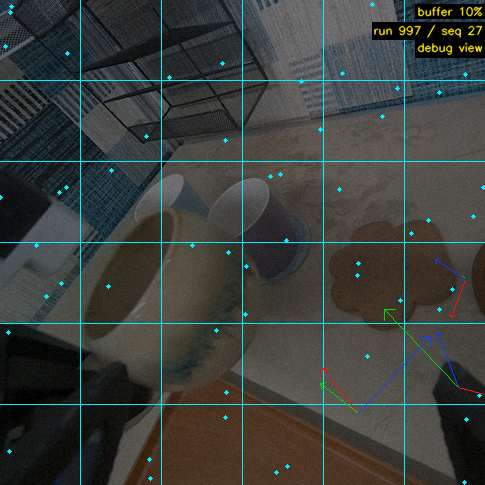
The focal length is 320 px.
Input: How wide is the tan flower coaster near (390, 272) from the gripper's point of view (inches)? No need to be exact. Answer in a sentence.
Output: Width-wise, the tan flower coaster near (390, 272) comes in at 5 inches.
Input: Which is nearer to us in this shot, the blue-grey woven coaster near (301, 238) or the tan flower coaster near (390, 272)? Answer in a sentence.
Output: Weighing the blue-grey woven coaster near (301, 238) against the tan flower coaster near (390, 272) for camera distance, the nearer is the tan flower coaster.
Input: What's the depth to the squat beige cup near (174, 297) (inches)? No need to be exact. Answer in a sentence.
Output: The squat beige cup near (174, 297) has a depth from the camera of 6 inches.
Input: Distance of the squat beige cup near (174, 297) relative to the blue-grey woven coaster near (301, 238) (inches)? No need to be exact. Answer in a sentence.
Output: Between the blue-grey woven coaster near (301, 238) and the squat beige cup near (174, 297), the distance is 10 inches.
